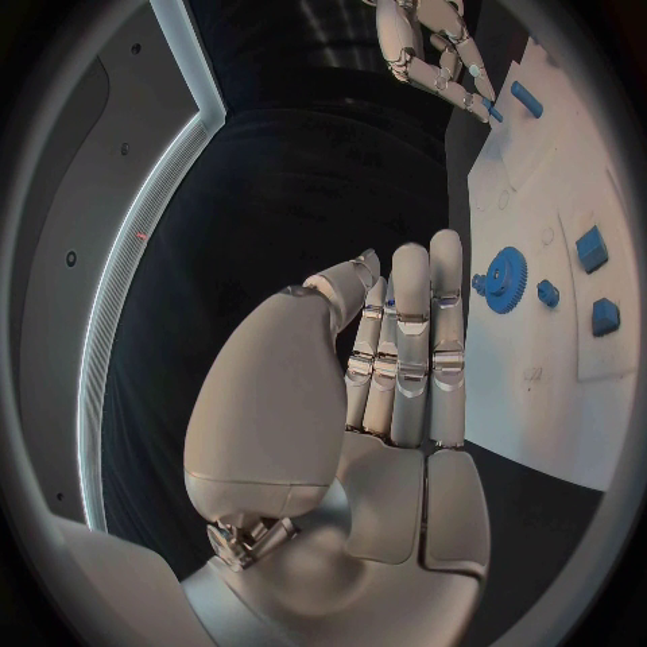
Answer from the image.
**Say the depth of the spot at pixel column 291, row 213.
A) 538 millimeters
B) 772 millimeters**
B

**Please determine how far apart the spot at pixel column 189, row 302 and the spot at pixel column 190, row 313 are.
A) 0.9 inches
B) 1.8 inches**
B

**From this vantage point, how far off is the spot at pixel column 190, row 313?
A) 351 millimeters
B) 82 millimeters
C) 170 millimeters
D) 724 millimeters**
D

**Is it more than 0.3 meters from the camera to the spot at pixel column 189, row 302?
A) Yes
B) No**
A

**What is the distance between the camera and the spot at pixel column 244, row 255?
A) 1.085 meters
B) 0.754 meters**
B

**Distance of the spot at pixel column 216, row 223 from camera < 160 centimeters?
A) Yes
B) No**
A

